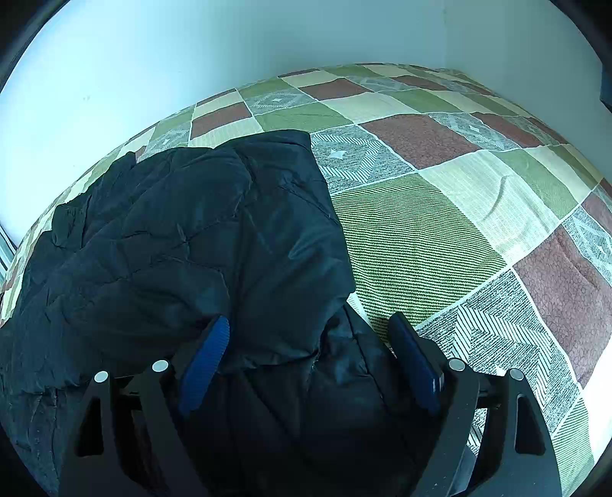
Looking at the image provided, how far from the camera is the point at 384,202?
166 mm

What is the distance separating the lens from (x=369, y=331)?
105 mm

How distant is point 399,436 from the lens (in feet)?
0.232

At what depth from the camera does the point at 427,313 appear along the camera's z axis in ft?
0.374

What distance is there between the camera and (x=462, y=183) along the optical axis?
168mm

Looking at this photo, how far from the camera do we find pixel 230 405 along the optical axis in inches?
3.29

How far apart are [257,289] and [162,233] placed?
80 millimetres

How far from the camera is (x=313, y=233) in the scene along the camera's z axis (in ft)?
0.387

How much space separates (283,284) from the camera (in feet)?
0.345

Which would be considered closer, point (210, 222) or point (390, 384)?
point (390, 384)

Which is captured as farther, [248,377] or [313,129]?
[313,129]

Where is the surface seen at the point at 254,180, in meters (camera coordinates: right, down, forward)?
(-0.035, -0.048, 0.141)

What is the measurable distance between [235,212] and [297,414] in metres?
0.109

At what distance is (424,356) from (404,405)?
31 millimetres

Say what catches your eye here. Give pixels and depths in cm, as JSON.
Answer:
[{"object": "dark quilted jacket", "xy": [184, 245], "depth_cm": 12.2}]

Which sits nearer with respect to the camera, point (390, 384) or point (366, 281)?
point (390, 384)

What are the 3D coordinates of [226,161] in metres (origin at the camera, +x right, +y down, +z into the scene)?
(-0.058, -0.065, 0.147)

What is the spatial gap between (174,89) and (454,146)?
600mm
